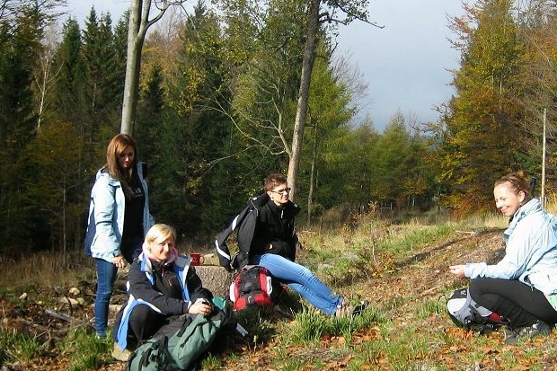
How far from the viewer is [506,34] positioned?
28681 mm

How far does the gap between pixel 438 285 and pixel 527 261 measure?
7.99 ft

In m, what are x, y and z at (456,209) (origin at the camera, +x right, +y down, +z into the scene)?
(9.55, 1.30, 30.51)

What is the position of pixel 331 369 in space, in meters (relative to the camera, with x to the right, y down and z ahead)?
(0.38, 1.34, 4.12)

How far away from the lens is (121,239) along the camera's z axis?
5092 mm

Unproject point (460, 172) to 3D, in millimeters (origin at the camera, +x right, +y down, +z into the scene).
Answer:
(9667, -712, 30327)

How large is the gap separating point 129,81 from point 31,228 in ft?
78.4

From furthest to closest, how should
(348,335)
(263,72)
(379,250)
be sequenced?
(263,72) > (379,250) > (348,335)

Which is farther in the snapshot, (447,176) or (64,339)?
(447,176)

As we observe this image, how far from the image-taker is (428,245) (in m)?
11.1

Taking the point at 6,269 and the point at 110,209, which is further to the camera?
the point at 6,269

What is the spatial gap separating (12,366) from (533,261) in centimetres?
435

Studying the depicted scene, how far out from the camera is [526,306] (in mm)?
4367

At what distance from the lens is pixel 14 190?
2620cm

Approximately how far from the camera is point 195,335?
4320 mm

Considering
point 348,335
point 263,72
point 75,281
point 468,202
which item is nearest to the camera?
point 348,335

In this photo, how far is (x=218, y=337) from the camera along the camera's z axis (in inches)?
183

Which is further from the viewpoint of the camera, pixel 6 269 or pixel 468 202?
pixel 468 202

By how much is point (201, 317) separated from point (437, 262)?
550 cm

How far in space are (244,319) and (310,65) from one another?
7.74 m

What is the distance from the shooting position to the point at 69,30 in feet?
143

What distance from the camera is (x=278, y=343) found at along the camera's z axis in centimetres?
487

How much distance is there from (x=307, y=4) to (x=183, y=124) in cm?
2137
